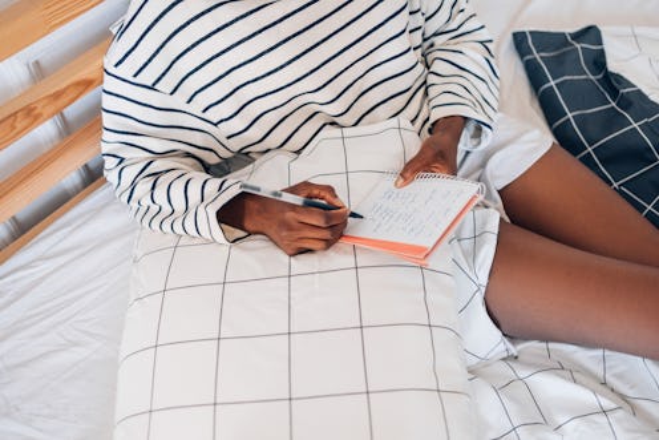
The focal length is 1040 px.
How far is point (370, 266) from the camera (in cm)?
113.3
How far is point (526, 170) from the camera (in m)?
1.374
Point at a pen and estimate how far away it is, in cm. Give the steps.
Location: (291, 198)
Endpoints: (241, 186), (363, 216)
Span in the image = sqrt((363 - 241)**2 + (216 - 186)**2) = 126 px
Real span ~ 13.8 cm
Distance from the camera = focal length * real span / span in the image = 1040 * 13.8 / 126 = 113.9 cm
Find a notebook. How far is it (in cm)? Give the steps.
Location: (412, 214)
Endpoints: (340, 239), (484, 190)
Span in the image = sqrt((484 - 340)**2 + (239 - 190)**2) = 152 px
Real span ~ 17.2 cm
Distance from the camera = focal length * real span / span in the image = 1040 * 17.2 / 152 = 117.7 cm
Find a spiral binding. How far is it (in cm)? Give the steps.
Location: (440, 177)
Endpoints: (385, 172), (484, 185)
Span in the image = sqrt((484 - 385)**2 + (185 - 172)**2) = 100 px
Real span ~ 11.8 cm
Distance from the camera = focal length * real span / span in the image = 1040 * 11.8 / 100 = 122.7 cm
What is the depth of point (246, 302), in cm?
112.2
